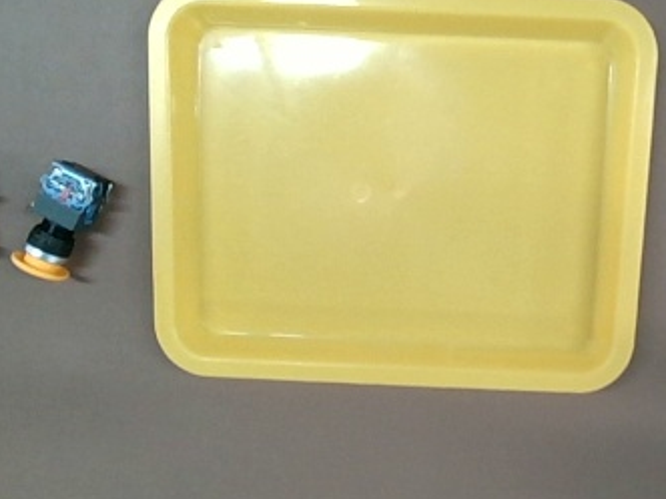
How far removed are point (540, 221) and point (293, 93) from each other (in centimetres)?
19.4

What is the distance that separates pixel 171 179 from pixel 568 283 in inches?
11.27

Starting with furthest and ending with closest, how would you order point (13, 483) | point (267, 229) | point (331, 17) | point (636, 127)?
point (13, 483) > point (267, 229) > point (331, 17) > point (636, 127)

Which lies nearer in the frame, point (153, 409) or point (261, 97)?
point (261, 97)

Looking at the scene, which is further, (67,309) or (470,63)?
(67,309)

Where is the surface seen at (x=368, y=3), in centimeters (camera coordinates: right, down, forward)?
(2.4, -16.0, 51.6)

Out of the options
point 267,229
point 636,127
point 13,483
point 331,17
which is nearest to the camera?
point 636,127

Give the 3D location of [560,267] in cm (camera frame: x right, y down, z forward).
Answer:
(16.3, 1.3, 53.9)

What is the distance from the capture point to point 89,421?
0.611 meters

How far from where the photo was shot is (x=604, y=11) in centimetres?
49.2

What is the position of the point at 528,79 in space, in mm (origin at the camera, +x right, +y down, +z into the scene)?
(135, -118, 528)

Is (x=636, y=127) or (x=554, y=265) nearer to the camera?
(x=636, y=127)

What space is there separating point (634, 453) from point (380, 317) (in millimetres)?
215

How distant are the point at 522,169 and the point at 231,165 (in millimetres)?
205

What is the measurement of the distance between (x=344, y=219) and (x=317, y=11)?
14.1cm

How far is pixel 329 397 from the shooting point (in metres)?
0.577

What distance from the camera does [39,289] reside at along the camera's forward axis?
0.605m

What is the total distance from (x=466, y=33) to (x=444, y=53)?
0.020m

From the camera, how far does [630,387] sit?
0.539 meters

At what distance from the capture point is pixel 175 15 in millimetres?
537

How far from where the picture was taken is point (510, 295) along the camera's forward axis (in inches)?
21.53

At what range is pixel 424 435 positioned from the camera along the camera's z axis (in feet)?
1.865

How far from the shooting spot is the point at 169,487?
60.7 cm
